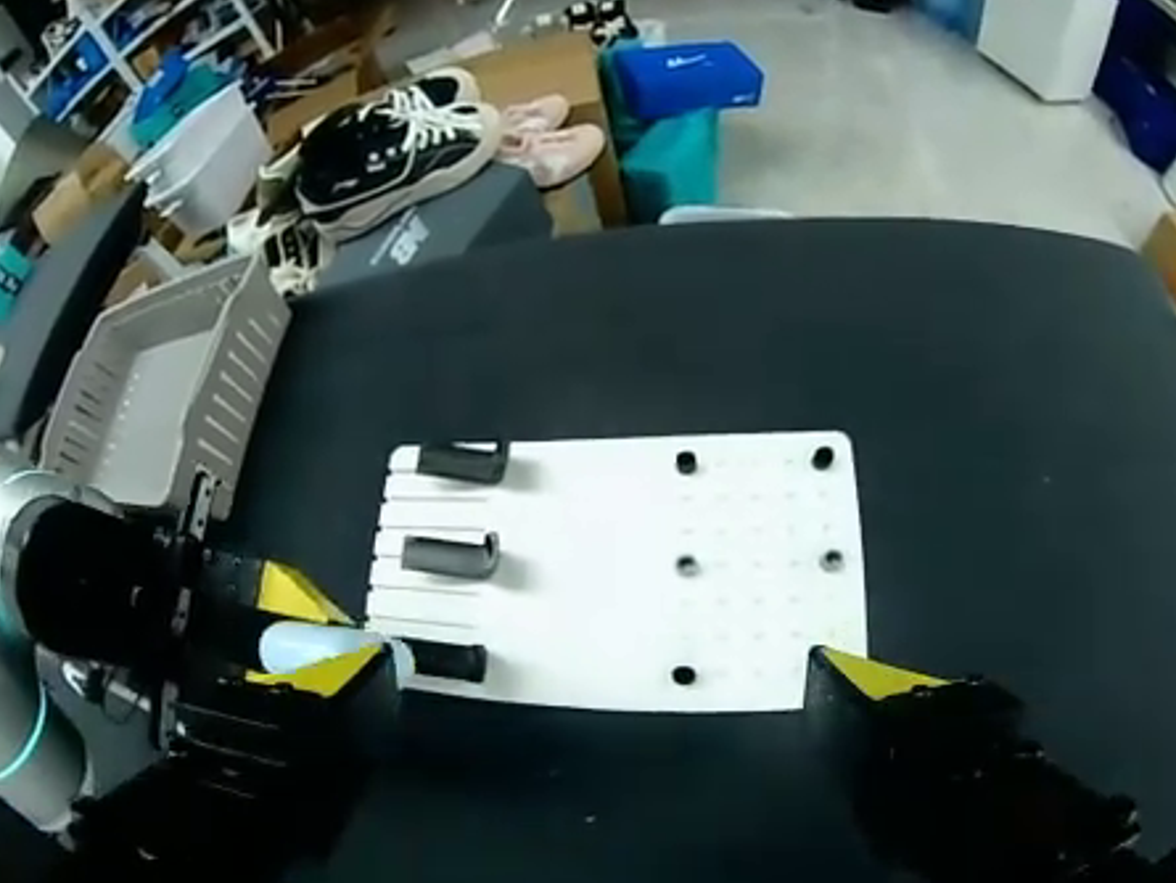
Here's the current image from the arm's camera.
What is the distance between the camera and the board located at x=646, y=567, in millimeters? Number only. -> 304
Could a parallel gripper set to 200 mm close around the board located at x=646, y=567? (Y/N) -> Y
